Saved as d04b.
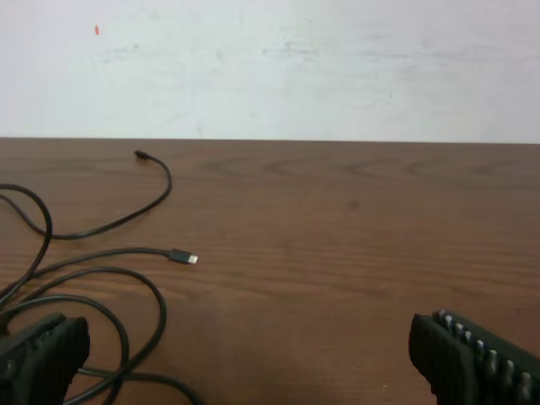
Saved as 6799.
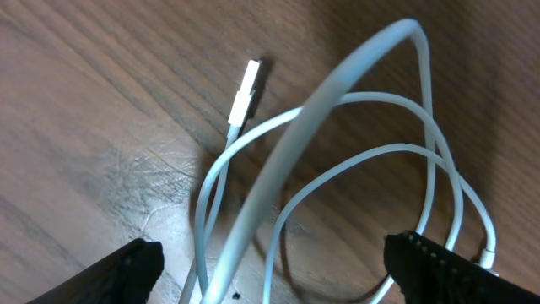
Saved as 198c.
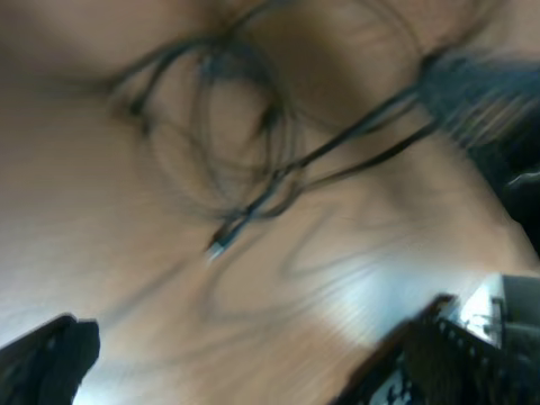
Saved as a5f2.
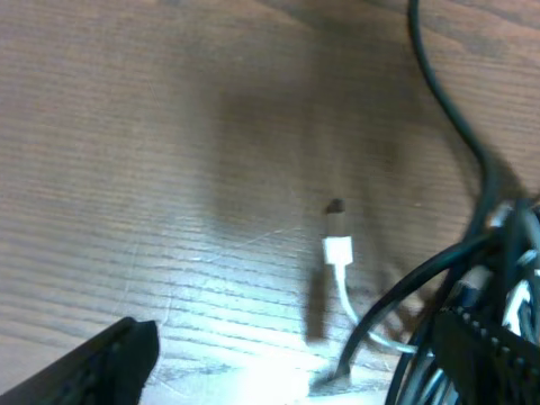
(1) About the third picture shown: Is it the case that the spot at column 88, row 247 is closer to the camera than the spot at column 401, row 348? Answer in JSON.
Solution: {"answer": true}
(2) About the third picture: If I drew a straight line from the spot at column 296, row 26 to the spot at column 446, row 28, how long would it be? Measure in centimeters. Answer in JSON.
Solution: {"answer_cm": 49.9}
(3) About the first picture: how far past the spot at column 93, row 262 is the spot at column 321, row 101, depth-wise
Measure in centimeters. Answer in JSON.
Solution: {"answer_cm": 24.6}
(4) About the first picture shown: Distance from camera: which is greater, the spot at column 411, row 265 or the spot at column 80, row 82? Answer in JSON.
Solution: {"answer": "spot at column 80, row 82"}
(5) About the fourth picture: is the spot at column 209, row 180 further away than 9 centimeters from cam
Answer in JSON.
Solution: {"answer": true}
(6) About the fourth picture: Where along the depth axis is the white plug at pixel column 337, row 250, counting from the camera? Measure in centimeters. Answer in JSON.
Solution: {"answer_cm": 18.9}
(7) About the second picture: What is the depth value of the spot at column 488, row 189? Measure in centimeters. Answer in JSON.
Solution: {"answer_cm": 12.3}
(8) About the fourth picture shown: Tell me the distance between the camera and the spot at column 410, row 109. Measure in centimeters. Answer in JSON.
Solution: {"answer_cm": 18.6}
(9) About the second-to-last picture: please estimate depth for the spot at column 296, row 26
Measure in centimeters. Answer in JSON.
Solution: {"answer_cm": 39.2}
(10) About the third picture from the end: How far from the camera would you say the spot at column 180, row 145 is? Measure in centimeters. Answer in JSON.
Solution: {"answer_cm": 12.0}
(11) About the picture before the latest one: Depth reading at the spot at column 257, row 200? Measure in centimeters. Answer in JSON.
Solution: {"answer_cm": 33.3}
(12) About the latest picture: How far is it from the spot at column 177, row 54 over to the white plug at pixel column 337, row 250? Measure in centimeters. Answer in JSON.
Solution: {"answer_cm": 12.8}
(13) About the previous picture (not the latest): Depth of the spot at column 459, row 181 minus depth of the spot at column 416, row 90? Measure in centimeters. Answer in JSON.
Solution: {"answer_cm": 57.6}
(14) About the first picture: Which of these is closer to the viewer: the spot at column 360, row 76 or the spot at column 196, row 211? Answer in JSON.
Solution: {"answer": "spot at column 196, row 211"}
